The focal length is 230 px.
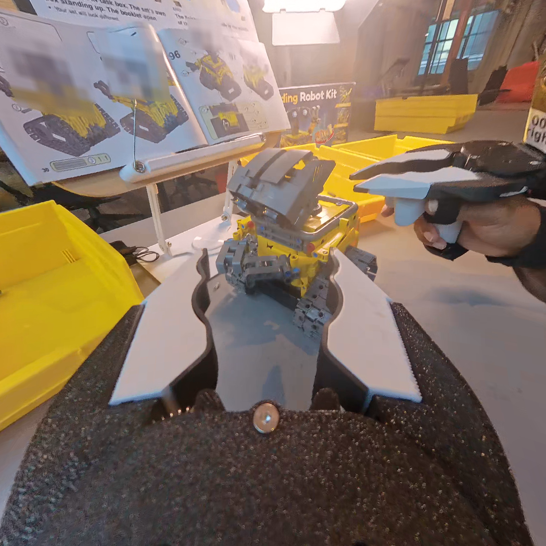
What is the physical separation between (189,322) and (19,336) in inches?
13.60

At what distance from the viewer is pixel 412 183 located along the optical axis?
212 millimetres

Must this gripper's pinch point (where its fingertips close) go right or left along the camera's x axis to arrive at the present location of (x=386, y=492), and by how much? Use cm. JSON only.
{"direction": "right", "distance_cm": 2.1}

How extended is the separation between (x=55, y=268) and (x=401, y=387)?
52.4cm

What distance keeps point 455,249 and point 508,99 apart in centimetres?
339.9

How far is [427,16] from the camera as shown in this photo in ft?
11.862

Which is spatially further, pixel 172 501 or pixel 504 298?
pixel 504 298

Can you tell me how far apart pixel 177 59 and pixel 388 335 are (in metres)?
0.371

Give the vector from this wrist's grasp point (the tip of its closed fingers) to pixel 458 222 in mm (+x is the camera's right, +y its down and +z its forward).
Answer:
(207, -42, 103)

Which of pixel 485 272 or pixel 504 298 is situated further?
pixel 485 272

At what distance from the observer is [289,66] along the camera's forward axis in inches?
22.92

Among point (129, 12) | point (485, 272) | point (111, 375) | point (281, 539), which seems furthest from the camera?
point (485, 272)

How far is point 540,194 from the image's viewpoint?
439 millimetres

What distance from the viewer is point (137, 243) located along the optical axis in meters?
0.451

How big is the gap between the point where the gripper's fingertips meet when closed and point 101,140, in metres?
0.221

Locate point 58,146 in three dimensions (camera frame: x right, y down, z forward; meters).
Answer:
(-0.194, -0.115, 0.207)

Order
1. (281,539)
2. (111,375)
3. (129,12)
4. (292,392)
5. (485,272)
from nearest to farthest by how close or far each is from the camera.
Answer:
1. (281,539)
2. (111,375)
3. (292,392)
4. (129,12)
5. (485,272)

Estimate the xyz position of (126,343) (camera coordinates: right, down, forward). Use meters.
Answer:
(-0.047, 0.023, 0.074)

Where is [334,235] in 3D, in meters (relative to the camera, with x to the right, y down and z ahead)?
(0.059, -0.036, 0.221)

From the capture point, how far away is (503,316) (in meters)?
0.262

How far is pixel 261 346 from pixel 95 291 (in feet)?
0.887

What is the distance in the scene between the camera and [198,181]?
2502mm

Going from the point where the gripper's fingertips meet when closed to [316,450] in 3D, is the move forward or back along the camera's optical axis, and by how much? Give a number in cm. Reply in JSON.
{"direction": "back", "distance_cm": 10.6}

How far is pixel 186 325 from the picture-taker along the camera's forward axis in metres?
0.080

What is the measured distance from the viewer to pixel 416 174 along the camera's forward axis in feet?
0.719

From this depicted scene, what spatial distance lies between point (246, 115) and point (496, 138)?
83.0 cm

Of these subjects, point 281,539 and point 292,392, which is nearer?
point 281,539
